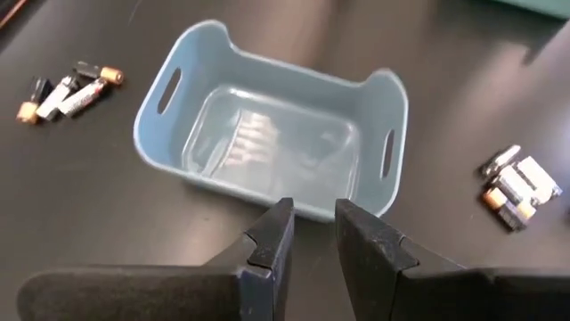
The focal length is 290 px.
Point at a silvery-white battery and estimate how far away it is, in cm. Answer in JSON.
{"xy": [46, 111], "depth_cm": 28.0}
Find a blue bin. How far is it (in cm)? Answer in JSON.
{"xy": [270, 130], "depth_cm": 30.9}
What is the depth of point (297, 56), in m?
0.36
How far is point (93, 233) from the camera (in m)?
0.26
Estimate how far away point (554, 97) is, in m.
0.38
